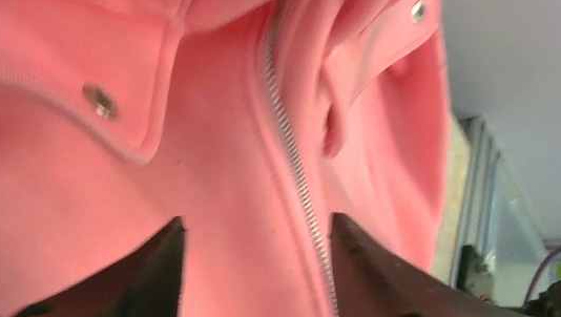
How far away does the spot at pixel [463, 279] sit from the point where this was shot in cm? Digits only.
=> 49.2
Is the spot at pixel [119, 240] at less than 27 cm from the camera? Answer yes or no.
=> Yes.
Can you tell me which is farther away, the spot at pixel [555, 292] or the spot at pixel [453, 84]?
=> spot at pixel [453, 84]
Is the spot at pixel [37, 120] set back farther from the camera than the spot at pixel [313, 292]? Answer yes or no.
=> No.
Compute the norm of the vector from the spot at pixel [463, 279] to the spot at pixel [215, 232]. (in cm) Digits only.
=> 35.2
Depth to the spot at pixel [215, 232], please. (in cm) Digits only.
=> 24.3
